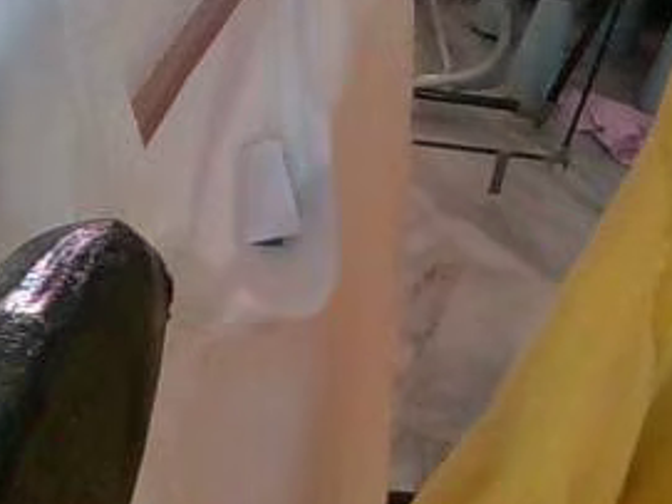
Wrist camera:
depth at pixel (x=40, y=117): 180 mm
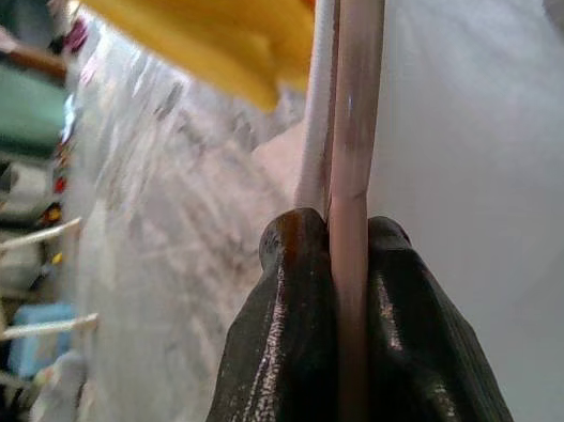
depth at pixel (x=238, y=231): 1222 mm
